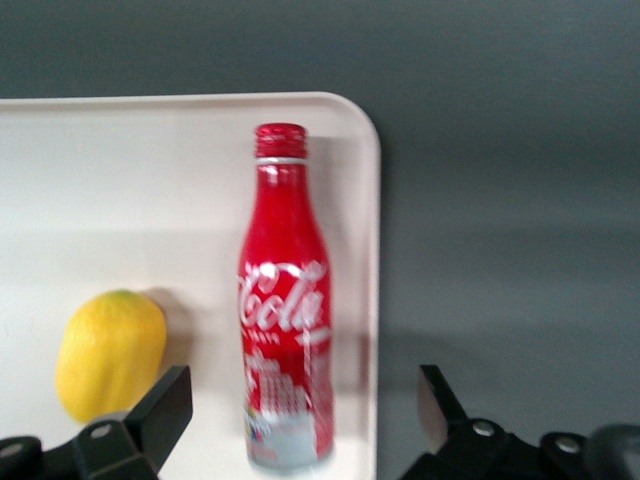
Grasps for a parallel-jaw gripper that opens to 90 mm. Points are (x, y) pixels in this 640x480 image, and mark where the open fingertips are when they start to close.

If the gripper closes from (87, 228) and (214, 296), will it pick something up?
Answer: No

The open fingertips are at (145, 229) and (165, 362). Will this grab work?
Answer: No

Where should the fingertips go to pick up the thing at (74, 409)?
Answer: [[110, 275], [142, 404]]

